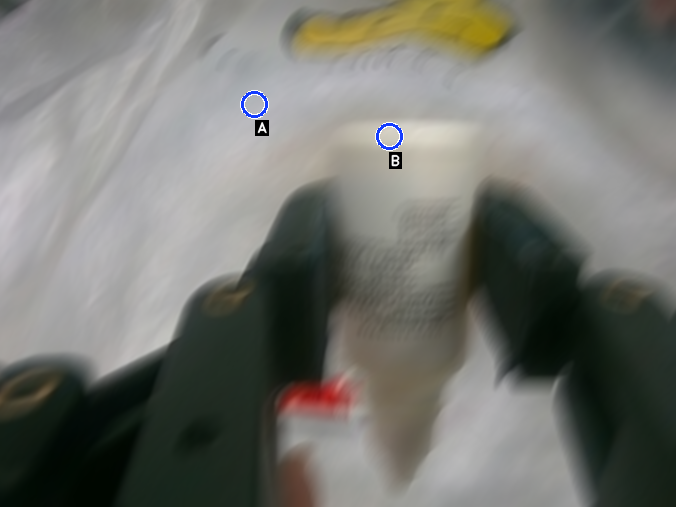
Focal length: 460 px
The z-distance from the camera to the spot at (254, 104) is 32.2 cm.
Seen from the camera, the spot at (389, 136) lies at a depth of 8.7 cm.
